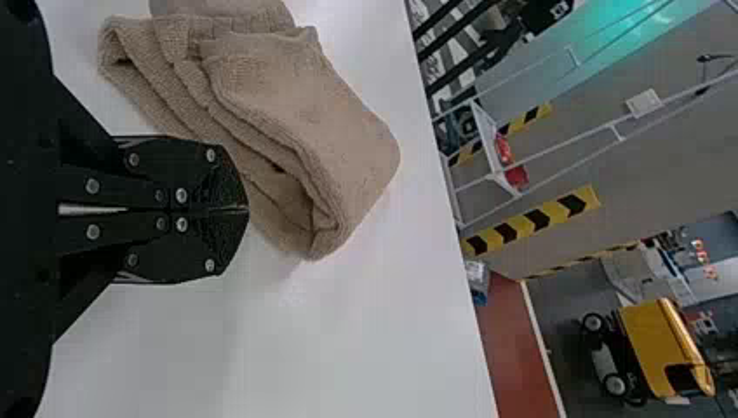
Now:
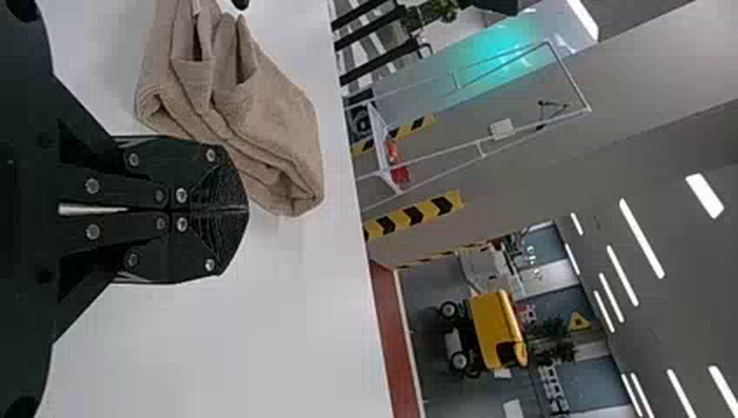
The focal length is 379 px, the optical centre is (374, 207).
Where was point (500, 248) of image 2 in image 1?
[653, 244]
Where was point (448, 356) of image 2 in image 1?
[599, 378]
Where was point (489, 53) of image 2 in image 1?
[611, 17]
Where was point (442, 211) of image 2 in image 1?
[574, 211]
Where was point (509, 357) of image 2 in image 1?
[686, 385]
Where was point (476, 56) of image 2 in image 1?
[594, 24]
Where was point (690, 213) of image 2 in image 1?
out of view
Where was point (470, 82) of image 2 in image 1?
[592, 56]
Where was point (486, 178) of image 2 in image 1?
[628, 166]
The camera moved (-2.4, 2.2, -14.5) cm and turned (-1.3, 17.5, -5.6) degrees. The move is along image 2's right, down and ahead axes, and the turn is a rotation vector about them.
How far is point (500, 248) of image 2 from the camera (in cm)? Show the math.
Match in image 1: (653, 244)
Lens distortion: small
With the camera's turn undone = (653, 244) rotated by (1.3, -17.5, 5.6) degrees = (500, 248)
Shift in x = 500 − 500 = 0 px, too small to triangulate
Depth ≈ 925.1 cm
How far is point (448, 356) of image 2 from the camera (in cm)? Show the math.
Match in image 1: (599, 378)
Lens distortion: small
With the camera's turn undone = (599, 378) rotated by (1.3, -17.5, 5.6) degrees = (447, 363)
Shift in y = 363 − 356 = 7 px, too small to triangulate
Depth ≈ 390.5 cm
